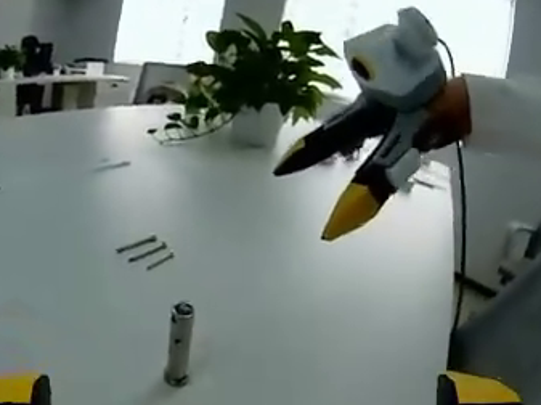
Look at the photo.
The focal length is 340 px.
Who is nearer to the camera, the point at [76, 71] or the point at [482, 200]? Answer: The point at [482, 200], I think.
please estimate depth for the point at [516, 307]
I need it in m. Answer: Looks like 0.25 m.
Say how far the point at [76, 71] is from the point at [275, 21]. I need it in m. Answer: Roughly 2.25 m in a straight line.
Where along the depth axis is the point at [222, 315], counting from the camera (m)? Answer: Maybe 0.28 m.
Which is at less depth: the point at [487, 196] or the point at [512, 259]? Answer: The point at [512, 259] is nearer the lens.
